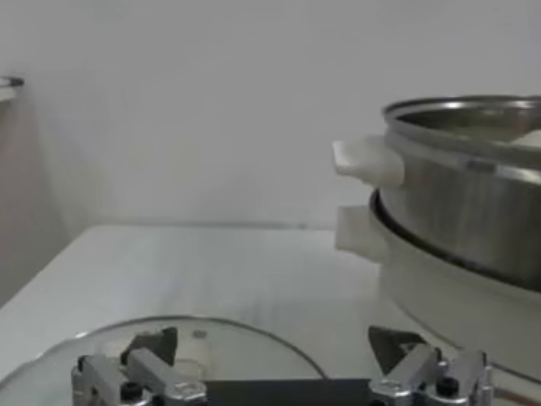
The point at <269, 268> has a depth from the camera of 0.600 m.
Relative to the camera, the point at <440, 208> sits at a depth of 0.285 m.
The distance from the camera to the point at <295, 300> is 0.526 m.
Of the point at <448, 299> and the point at <105, 289>, the one nearer the lens is the point at <448, 299>.
Relative to the camera, the point at <28, 31> sits at a depth of 0.659 m.
In this image, the depth of the point at <363, 199> is roughly 0.715 m.
